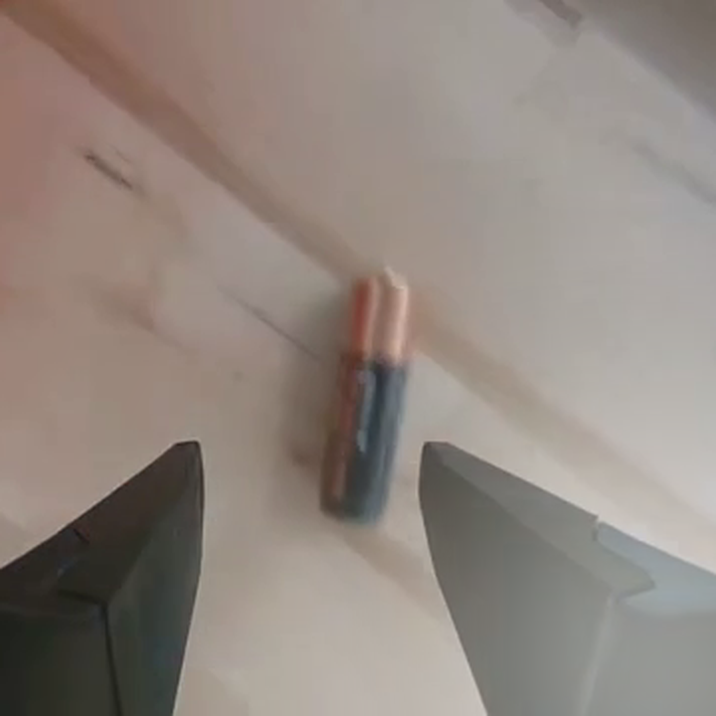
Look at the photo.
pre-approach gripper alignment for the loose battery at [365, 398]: Right by 1 centimetre, then up by 0 centimetres.
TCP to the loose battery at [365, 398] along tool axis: 2 centimetres.
